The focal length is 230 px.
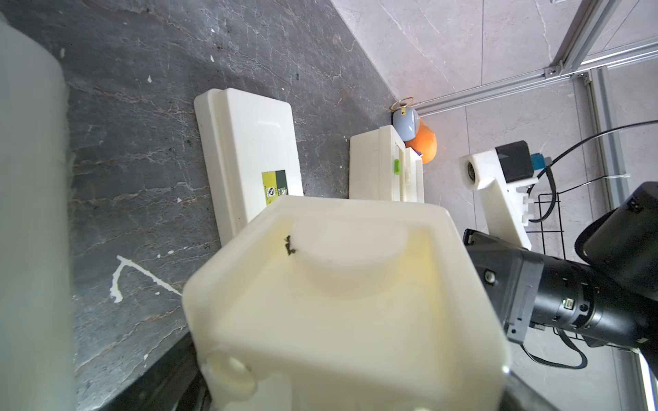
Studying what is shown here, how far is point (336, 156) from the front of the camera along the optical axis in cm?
36.5

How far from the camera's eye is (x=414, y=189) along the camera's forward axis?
44.5cm

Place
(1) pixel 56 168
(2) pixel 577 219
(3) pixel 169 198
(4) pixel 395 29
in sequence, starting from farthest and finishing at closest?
(2) pixel 577 219, (4) pixel 395 29, (3) pixel 169 198, (1) pixel 56 168

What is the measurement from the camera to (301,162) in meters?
0.289

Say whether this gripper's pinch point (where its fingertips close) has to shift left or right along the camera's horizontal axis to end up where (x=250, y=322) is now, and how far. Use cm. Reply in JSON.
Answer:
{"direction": "left", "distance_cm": 2.2}

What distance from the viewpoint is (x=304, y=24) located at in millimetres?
318

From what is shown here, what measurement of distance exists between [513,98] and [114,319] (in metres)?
0.959

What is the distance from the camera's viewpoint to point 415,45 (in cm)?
54.4

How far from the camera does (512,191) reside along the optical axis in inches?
7.93

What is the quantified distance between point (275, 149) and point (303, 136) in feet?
0.328

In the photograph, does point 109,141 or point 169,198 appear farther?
point 169,198

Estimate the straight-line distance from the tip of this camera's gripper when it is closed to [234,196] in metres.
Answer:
0.121

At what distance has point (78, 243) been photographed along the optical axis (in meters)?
0.123

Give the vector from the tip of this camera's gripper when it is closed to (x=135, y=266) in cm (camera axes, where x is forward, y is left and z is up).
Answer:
(4.8, 12.0, 0.9)

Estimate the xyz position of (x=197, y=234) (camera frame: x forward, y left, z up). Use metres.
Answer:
(0.176, 0.100, -0.027)

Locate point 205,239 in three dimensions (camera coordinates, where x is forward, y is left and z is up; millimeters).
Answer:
(181, 96, -31)

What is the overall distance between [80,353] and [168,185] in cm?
9.6

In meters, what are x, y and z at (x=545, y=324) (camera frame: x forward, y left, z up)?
(0.194, -0.184, -0.101)

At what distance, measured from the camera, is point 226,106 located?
0.554 feet

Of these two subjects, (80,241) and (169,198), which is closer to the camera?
(80,241)

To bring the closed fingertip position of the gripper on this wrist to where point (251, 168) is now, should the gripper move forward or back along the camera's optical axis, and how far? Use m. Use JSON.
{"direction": "forward", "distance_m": 0.087}

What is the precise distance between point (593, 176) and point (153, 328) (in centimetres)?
92.3

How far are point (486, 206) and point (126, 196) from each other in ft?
0.927

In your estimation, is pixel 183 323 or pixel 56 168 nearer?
pixel 56 168

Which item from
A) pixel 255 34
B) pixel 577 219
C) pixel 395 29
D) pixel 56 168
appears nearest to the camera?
pixel 56 168

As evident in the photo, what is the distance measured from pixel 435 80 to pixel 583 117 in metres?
0.393

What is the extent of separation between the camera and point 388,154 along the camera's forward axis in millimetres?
358
